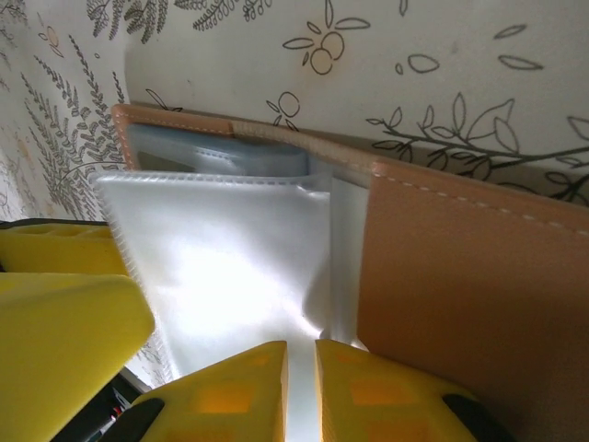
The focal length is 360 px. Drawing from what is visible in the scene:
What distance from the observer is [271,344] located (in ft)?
0.283

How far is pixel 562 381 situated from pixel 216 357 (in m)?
0.104

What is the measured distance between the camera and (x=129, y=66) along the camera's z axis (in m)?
0.114

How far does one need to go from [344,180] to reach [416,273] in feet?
0.075

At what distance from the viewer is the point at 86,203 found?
0.196 m

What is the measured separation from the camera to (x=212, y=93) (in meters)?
0.095

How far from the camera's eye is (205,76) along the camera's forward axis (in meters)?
0.093

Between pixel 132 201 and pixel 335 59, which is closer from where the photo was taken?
pixel 335 59

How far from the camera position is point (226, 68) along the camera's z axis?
8.7 cm

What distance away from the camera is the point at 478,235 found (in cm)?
5.5

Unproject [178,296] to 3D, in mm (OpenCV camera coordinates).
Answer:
(-40, 26, 121)

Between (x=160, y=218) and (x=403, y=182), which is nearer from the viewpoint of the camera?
(x=403, y=182)

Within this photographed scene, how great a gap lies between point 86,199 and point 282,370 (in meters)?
0.168

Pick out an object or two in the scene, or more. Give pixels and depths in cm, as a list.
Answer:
- card holder (460, 277): 5.9 cm

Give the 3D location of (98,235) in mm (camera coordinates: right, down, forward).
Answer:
(-65, 5, 117)

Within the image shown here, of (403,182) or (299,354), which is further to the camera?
(299,354)

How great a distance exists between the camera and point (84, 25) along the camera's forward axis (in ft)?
0.396
